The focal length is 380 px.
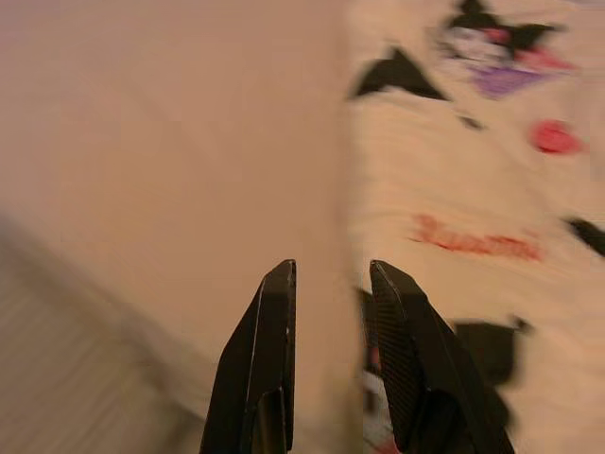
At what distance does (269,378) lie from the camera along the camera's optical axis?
6.9 centimetres

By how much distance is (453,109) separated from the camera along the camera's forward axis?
49.8cm

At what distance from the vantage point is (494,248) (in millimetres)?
423

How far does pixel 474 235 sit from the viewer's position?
42.8 centimetres

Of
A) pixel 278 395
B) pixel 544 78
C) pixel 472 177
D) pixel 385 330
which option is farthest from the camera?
pixel 544 78

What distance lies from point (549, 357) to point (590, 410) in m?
0.048

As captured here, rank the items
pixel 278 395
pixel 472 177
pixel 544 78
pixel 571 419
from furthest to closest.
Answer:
pixel 544 78 → pixel 472 177 → pixel 571 419 → pixel 278 395

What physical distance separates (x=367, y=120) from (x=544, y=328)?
1.061 ft

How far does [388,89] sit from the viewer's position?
532 millimetres

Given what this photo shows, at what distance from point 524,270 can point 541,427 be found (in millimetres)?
158

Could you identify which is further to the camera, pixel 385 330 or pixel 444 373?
pixel 385 330

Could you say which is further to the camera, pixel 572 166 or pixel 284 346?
pixel 572 166

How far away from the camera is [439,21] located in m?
0.709

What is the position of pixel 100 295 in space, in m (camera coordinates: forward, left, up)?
(0.458, 0.241, -0.086)

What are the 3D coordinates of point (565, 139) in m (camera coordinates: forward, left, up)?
(0.572, -0.393, 0.125)

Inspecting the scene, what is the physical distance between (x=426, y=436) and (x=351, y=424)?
0.357m

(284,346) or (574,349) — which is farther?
(574,349)

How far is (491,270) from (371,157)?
0.632ft

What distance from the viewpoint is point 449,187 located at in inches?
17.87

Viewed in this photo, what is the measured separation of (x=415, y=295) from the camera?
89 mm

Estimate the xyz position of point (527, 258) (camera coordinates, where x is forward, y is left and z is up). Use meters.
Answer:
(0.420, -0.247, -0.039)

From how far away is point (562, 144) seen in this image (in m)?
0.566

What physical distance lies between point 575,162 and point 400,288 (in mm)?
593
